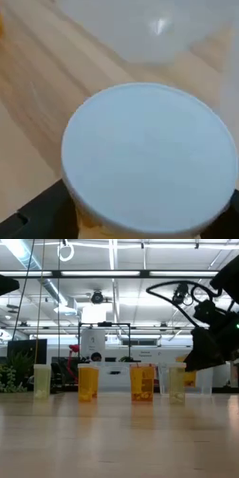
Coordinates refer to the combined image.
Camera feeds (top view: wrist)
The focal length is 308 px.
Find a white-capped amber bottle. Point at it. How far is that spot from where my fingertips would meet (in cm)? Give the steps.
Where the fingertips would meet: pixel (141, 185), depth ≈ 10.9 cm
White-capped amber bottle: pixel (149, 165), depth ≈ 7.7 cm
Forward = object depth - fingertip depth = 7.7 - 10.9 = -3.2 cm
Right of the fingertips ≈ -0.1 cm
Down from the fingertips ≈ -1.0 cm
Distance = √(forward² + right² + down²) = √((-3.2)² + (-0.1)² + (-1.0)²) = 3.4 cm
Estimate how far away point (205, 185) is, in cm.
7.5
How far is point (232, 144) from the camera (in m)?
0.081
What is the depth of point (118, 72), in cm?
22.8
